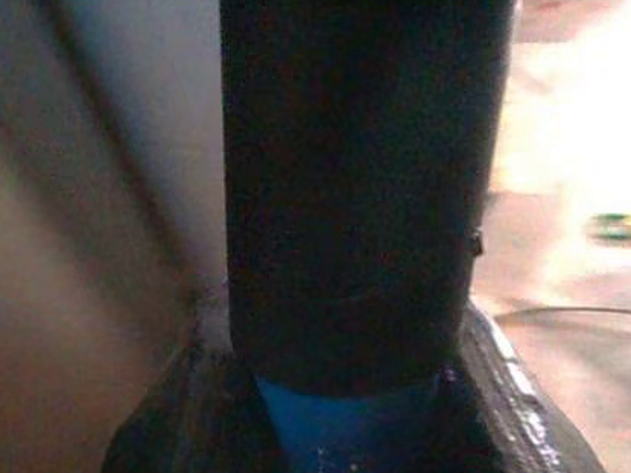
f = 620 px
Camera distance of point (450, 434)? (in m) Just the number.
0.067
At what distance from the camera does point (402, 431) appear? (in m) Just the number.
0.065
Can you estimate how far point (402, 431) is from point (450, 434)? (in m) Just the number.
0.006
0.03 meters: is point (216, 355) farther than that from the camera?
yes
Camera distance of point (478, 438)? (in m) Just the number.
0.064
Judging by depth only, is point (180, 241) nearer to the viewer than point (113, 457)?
no
